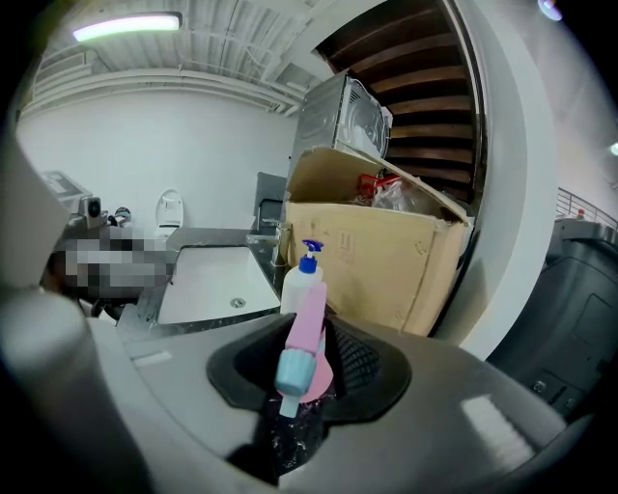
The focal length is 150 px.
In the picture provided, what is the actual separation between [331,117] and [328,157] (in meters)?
0.49

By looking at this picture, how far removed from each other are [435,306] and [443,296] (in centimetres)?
3.0

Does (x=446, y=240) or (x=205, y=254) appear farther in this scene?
(x=205, y=254)

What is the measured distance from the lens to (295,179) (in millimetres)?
494

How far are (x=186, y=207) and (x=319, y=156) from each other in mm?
2317

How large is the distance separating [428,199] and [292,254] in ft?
1.72

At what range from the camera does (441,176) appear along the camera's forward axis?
4.275 feet

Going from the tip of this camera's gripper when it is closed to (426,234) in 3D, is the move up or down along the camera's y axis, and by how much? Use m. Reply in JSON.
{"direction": "up", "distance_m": 0.065}

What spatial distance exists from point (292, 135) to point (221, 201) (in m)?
1.68

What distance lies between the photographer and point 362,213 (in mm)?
246

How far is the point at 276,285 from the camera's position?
446 millimetres

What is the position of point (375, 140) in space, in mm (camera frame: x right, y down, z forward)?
(431, -709, 827)

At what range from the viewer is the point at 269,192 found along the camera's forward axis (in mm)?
2251

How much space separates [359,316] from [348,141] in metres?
0.89

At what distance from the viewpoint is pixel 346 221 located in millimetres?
281

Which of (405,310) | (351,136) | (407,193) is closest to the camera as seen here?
(405,310)

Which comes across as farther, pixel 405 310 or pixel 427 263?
pixel 405 310

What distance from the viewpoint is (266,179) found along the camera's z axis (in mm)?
2156

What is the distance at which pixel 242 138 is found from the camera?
1866 millimetres

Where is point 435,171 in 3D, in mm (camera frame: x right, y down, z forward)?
(1508, -887, 1346)

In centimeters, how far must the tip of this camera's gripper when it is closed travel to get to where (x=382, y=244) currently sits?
17.4

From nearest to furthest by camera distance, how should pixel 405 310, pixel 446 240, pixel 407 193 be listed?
pixel 446 240 < pixel 405 310 < pixel 407 193

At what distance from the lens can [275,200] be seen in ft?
7.73

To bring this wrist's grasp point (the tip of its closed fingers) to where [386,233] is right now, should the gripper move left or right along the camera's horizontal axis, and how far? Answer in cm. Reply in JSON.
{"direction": "right", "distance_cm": 12.4}

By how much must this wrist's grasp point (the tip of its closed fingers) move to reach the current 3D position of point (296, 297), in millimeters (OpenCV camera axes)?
(-17, 35, 124)

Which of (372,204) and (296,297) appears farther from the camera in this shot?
(372,204)

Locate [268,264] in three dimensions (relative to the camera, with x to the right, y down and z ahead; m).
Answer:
(-0.166, 0.080, 0.548)
